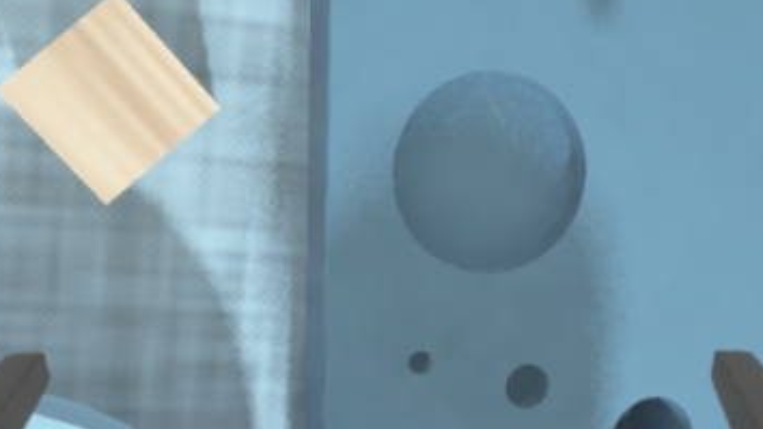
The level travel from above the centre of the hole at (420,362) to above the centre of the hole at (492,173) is 41 mm.
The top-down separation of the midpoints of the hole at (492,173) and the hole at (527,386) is 46 mm.
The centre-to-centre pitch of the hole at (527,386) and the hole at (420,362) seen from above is 24 mm.
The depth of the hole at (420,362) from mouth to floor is 3 mm.
